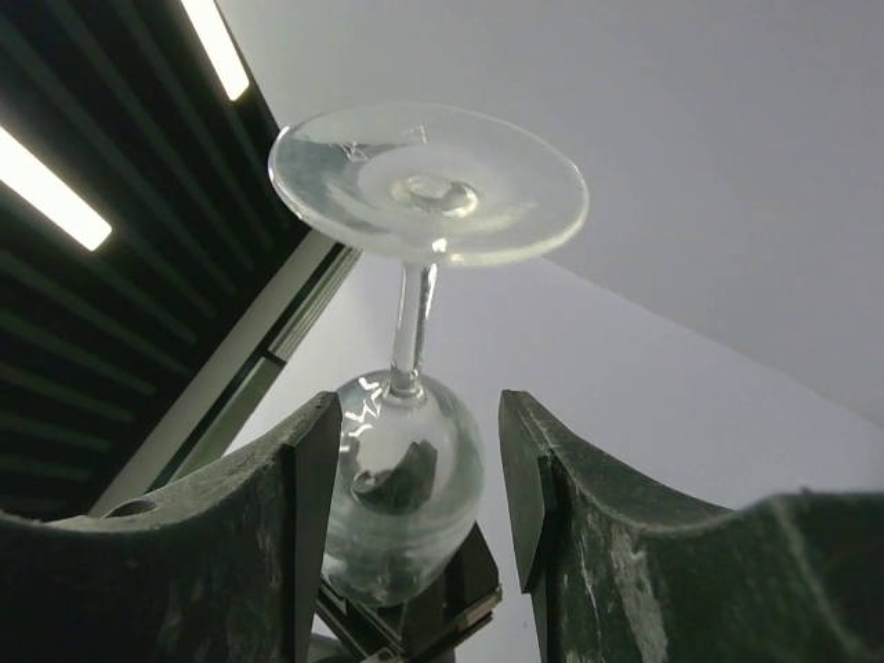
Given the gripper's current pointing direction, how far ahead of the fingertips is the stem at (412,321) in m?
Roughly 0.014m ahead of the tips.
